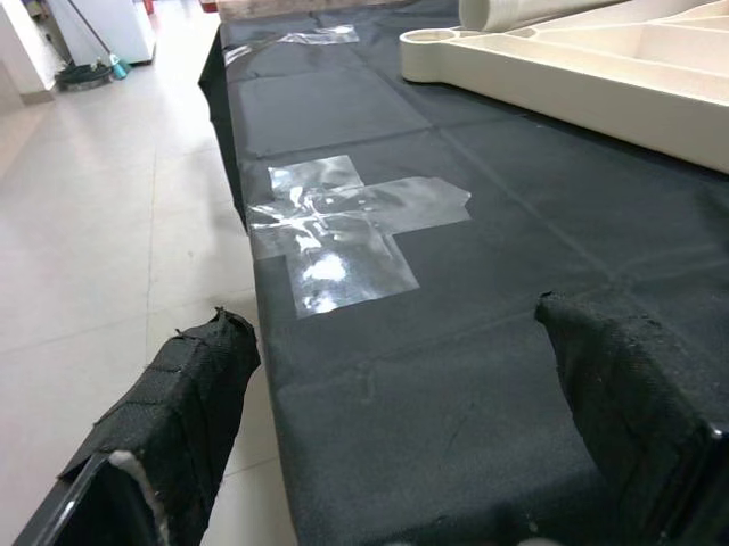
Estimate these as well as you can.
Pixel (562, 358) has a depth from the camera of 94 millimetres.
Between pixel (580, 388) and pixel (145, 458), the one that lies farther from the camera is pixel (580, 388).
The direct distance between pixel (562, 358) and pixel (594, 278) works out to 132 millimetres.
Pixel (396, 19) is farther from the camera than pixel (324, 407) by 524 millimetres.
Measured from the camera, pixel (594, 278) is 209 millimetres away.
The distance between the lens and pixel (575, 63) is 362 millimetres.
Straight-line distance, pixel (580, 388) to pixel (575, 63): 356 millimetres.
